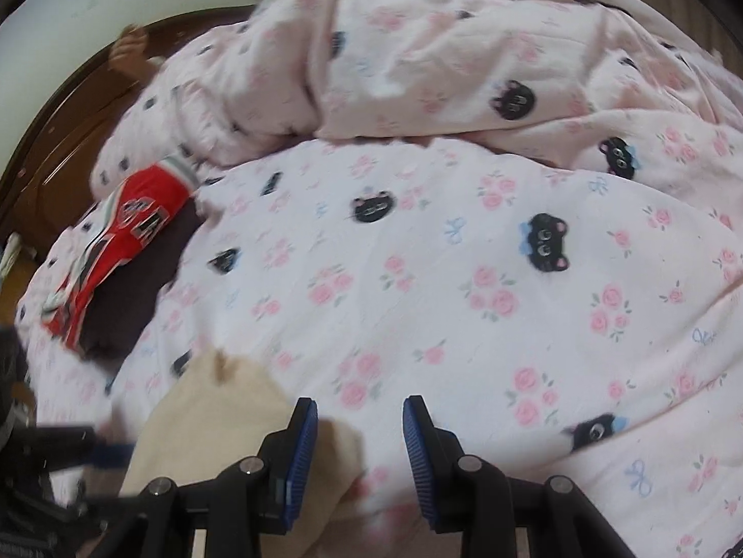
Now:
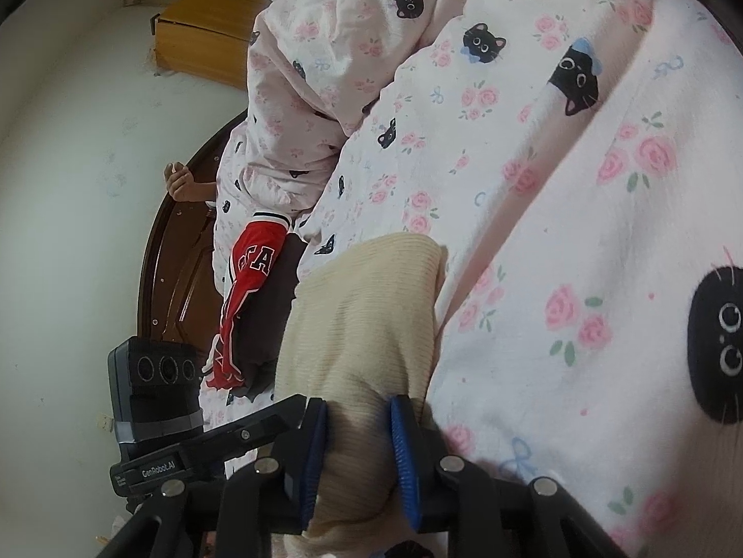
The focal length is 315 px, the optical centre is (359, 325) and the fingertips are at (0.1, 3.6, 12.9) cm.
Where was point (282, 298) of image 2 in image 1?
[150, 279]
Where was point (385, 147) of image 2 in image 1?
[358, 218]
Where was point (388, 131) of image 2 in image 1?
[371, 202]
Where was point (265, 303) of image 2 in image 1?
[131, 279]
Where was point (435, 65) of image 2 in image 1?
[478, 193]
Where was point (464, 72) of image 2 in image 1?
[503, 246]
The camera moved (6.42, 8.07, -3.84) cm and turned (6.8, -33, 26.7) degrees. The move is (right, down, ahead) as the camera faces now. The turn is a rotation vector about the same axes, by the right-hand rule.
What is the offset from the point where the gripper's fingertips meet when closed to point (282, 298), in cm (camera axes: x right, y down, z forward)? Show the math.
Match in image 1: (150, 279)
Lens distortion: too large to triangulate
Estimated depth ≈ 36.7 cm
Right of the camera = (x − centre x) × depth / focal length = (282 − 359) × 36.7 / 315 = -9.0 cm
Down from the camera = (y − centre y) × depth / focal length = (298 − 325) × 36.7 / 315 = -3.1 cm
Offset = (right, down, depth) − fingertips = (-9.0, -3.1, 36.7) − (0.1, 3.6, 12.9) = (-9.1, -6.7, 23.8) cm
Between the fingers? no
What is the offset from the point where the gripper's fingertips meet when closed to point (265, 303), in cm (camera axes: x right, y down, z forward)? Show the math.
Match in image 1: (131, 279)
Lens distortion: too large to triangulate
Estimated depth ≈ 35.4 cm
Right of the camera ≈ -10.9 cm
Down from the camera ≈ -2.6 cm
Offset = (right, down, depth) − fingertips = (-10.9, -2.6, 35.4) − (0.1, 3.6, 12.9) = (-11.0, -6.2, 22.5) cm
Between the fingers? no
